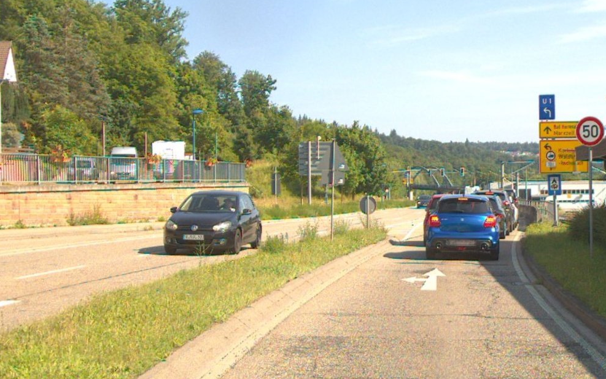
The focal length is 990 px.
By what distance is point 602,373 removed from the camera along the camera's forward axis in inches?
314

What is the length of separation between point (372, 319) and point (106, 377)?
4990 millimetres

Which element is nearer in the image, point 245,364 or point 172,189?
point 245,364

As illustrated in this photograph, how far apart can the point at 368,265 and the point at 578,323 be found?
30.0 feet

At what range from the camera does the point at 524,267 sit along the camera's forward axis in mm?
19847

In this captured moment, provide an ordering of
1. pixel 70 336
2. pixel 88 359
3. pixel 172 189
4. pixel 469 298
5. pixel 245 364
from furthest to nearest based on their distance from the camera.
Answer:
pixel 172 189, pixel 469 298, pixel 245 364, pixel 70 336, pixel 88 359

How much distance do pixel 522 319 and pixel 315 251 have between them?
9363mm

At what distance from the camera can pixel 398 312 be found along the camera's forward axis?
12225 millimetres

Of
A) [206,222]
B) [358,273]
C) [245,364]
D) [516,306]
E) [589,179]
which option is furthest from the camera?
[589,179]

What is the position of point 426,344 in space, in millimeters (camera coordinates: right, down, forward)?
(1203, 1443, 9630)

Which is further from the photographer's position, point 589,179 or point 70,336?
point 589,179

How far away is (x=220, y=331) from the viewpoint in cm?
965

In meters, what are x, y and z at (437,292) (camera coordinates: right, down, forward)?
(2.00, 1.46, 14.60)

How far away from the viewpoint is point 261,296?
12593mm

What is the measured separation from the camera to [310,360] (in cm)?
874

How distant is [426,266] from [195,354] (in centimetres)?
1207

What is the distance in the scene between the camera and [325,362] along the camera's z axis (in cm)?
866

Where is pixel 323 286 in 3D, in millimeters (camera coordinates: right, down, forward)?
(317, 1432, 15378)

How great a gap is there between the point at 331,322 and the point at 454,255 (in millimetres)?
12611

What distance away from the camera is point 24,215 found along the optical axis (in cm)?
3402

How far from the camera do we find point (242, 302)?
1150 centimetres

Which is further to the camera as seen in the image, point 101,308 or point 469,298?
point 469,298

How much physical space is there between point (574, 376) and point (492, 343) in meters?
1.87
